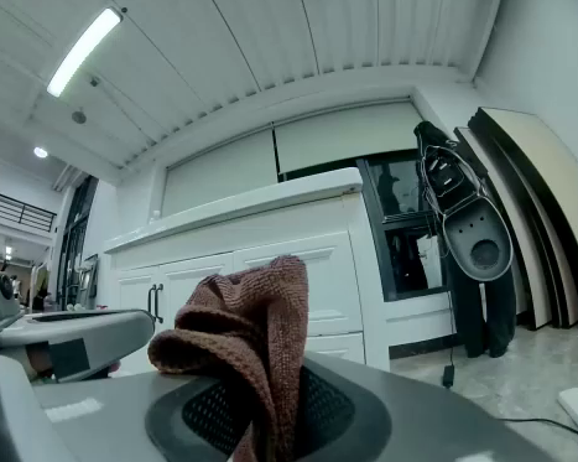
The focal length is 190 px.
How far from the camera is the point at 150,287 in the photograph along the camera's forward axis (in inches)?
20.18

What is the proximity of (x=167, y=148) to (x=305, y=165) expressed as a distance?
6.789 ft

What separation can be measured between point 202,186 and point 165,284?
206.7 centimetres

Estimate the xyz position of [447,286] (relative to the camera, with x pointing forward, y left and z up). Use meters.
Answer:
(1.228, -1.299, -0.406)

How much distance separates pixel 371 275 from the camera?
0.380 metres

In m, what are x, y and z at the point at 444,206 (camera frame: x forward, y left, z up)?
(0.941, -0.917, 0.173)

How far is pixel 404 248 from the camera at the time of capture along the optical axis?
1500 millimetres

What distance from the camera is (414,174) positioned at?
1.670 m

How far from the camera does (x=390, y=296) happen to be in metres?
1.385

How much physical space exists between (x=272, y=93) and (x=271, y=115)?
27.4 cm

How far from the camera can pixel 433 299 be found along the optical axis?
1.128 metres

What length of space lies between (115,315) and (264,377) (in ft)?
0.390

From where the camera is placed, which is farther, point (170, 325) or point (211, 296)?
point (170, 325)

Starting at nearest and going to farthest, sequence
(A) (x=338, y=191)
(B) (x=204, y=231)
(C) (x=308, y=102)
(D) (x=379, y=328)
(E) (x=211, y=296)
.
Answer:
(E) (x=211, y=296) → (D) (x=379, y=328) → (A) (x=338, y=191) → (B) (x=204, y=231) → (C) (x=308, y=102)

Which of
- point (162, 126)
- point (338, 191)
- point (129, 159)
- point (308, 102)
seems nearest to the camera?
point (338, 191)

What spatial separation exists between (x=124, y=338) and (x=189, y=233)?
0.487 meters

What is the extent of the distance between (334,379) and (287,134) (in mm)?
2437

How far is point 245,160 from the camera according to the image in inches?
87.14

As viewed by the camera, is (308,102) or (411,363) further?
(308,102)

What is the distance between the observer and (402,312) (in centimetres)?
114.4

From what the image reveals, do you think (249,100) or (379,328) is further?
(249,100)

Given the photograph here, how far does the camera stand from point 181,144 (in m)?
2.384

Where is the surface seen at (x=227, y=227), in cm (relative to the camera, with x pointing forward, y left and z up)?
(50.8, 17.3, 1.3)
